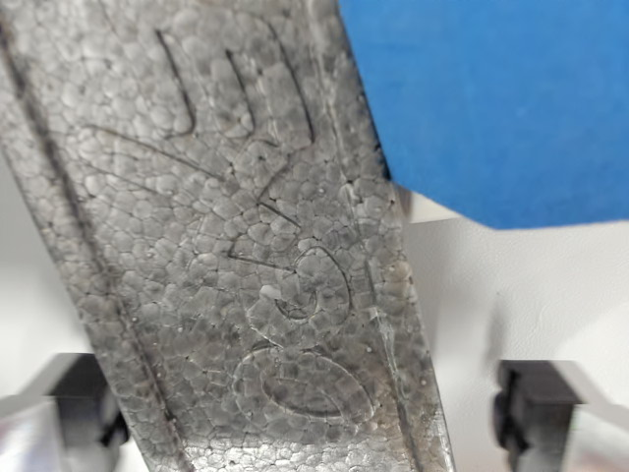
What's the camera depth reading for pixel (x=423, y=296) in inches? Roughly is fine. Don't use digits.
Four inches.
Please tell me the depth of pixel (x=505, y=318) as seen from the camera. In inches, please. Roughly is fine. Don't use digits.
Four inches.
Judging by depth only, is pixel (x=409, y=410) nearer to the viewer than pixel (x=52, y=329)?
Yes.
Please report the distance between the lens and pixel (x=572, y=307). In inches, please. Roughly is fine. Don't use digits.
Four inches.
